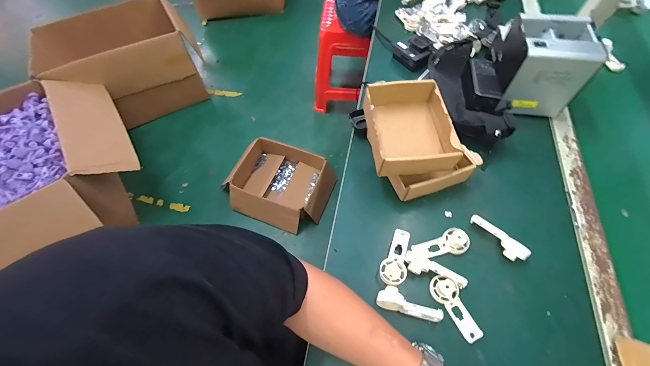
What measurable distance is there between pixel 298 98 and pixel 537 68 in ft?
4.558

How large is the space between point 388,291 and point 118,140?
110.8 cm

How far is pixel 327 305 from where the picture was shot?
0.370 metres

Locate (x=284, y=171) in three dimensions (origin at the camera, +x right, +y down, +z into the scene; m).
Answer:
(-0.200, -0.056, 1.410)

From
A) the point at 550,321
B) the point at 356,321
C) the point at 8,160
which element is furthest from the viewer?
the point at 8,160

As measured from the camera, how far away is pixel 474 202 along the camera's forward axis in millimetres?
518

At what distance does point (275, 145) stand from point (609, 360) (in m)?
1.261

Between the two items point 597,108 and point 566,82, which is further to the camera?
point 597,108

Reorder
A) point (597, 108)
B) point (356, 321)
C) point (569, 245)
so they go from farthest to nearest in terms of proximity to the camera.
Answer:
point (597, 108) > point (569, 245) > point (356, 321)

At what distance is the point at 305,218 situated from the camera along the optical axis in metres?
1.236

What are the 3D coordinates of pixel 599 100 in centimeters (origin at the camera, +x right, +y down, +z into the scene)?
(62.2, -18.6, 65.1)

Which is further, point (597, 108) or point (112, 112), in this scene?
point (112, 112)

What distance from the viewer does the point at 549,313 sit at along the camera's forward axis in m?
0.419

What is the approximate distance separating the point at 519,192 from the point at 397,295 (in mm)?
309

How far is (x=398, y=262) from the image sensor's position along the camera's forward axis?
453 millimetres

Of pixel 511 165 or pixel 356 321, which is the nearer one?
pixel 356 321

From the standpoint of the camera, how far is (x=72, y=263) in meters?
0.184

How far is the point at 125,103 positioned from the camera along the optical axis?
1382 mm

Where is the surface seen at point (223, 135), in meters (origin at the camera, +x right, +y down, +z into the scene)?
(-0.541, -0.254, 1.530)

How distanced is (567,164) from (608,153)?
13.4 cm

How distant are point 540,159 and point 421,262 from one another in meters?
0.333

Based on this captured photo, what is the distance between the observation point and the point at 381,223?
1.681 ft

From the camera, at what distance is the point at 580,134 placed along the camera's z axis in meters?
0.619
